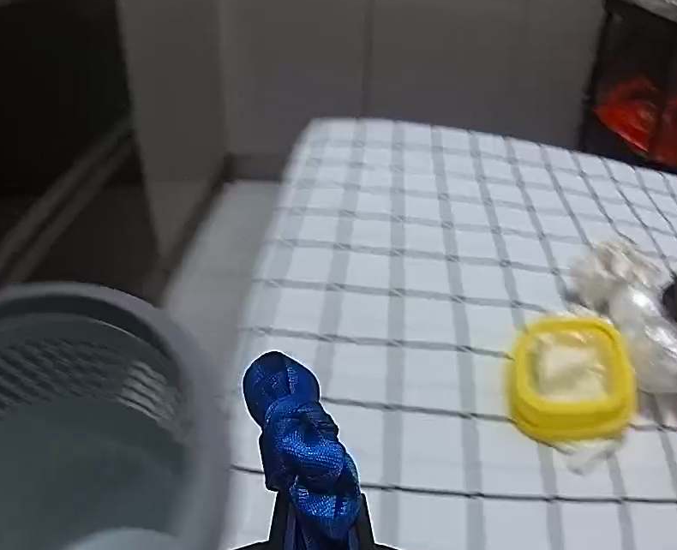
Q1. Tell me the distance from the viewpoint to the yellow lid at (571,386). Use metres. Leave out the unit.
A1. 0.247

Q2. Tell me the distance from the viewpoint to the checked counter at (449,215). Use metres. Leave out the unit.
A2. 0.419

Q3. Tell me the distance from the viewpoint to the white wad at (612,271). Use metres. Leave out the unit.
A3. 0.308

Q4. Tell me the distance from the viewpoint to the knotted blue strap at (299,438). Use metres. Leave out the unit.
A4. 0.106

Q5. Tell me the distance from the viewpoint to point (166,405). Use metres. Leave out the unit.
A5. 0.294

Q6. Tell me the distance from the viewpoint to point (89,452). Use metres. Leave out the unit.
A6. 0.359

